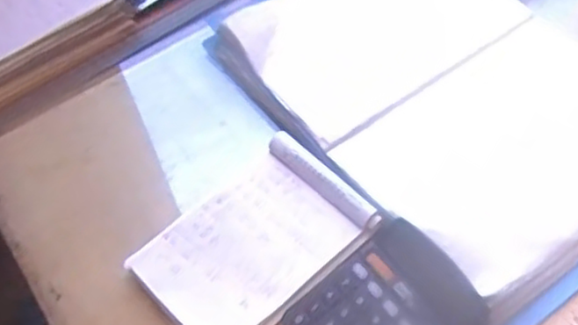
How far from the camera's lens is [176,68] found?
0.83 meters

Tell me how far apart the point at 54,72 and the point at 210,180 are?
0.945ft

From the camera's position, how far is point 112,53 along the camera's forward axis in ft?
2.86

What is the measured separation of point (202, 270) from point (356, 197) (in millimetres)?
161

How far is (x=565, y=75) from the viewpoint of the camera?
741 millimetres

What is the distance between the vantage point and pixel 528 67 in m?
0.75

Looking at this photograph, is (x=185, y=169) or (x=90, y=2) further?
(x=90, y=2)

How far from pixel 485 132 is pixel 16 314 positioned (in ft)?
3.28

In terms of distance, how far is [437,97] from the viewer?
730mm

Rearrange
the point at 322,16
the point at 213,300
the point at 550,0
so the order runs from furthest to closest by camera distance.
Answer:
the point at 550,0
the point at 322,16
the point at 213,300

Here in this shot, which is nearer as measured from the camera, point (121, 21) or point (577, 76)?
point (577, 76)

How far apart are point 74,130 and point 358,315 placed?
0.39 m

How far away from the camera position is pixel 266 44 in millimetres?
781

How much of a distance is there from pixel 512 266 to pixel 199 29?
18.79 inches

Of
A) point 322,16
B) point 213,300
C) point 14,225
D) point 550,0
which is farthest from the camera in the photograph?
point 550,0

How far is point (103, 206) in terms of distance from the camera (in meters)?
0.72

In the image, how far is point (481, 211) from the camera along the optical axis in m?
0.65

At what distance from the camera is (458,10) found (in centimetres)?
82.7

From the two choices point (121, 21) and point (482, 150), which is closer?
point (482, 150)

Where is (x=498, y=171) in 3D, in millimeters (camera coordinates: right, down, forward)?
(206, 9, 676)

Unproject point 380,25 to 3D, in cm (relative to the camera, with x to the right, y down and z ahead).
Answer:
(11.0, -16.3, 81.7)

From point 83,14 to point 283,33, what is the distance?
0.26 m

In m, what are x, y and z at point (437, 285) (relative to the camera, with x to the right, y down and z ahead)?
(0.127, 0.105, 0.593)
